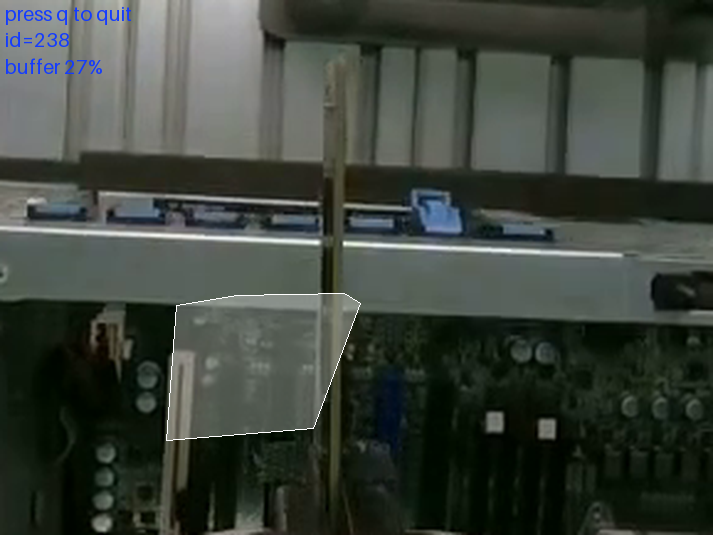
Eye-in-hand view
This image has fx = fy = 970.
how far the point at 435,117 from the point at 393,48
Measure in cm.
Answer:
The distance is about 3.3 cm.
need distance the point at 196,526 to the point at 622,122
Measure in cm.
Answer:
~23.7 cm
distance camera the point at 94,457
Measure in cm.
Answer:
Maybe 38.1 cm.
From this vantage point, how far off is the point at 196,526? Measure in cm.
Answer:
Depth: 38.0 cm.
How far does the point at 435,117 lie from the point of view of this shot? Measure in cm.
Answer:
Approximately 40.2 cm.
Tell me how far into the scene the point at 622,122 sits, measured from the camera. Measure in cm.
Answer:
41.1 cm from the camera.
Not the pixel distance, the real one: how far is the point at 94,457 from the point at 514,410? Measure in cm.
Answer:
Estimated: 16.4 cm.
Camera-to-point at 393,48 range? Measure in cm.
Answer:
Maybe 39.7 cm.
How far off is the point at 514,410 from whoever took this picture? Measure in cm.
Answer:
Somewhere near 39.4 cm.
